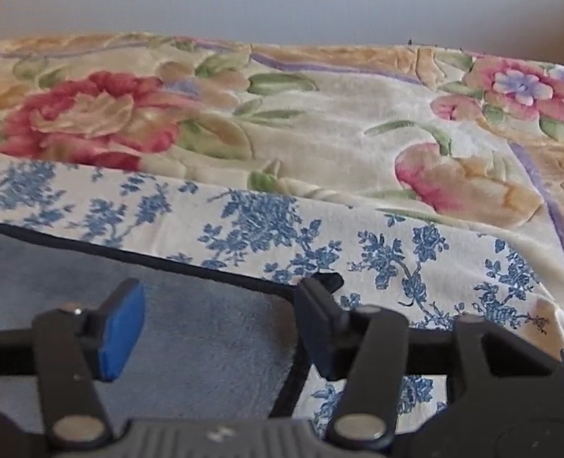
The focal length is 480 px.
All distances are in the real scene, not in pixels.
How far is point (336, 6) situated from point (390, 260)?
48.85 inches

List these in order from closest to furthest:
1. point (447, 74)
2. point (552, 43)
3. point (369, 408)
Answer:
point (369, 408)
point (447, 74)
point (552, 43)

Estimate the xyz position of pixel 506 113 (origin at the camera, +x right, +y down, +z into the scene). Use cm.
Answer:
(32.7, -15.4, 61.8)

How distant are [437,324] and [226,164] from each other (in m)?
0.286

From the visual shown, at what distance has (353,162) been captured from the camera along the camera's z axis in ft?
1.624

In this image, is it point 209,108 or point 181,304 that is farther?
point 209,108

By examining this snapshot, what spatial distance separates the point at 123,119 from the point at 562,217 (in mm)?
521

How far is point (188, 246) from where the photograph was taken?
0.353m

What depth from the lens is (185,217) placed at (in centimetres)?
37.9

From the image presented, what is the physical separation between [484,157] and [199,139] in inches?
13.19

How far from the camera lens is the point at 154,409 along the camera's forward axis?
0.228 metres

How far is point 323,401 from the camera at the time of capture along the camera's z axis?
0.252 metres

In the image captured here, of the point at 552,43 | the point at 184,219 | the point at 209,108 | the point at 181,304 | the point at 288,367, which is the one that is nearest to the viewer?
the point at 288,367

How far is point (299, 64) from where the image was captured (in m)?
0.692

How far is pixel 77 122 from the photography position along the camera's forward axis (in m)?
0.555

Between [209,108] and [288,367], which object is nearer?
[288,367]

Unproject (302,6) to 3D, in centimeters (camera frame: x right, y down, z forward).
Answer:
(7.7, -69.0, 138.3)

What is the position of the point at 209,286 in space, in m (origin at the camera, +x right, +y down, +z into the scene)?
(-0.046, 0.038, 0.306)

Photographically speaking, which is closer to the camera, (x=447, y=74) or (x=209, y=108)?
(x=209, y=108)

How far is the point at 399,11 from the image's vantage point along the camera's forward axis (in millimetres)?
1346

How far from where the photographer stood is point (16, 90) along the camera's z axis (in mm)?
627

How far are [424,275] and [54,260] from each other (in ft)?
0.868

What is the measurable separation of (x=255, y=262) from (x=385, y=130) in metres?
0.295
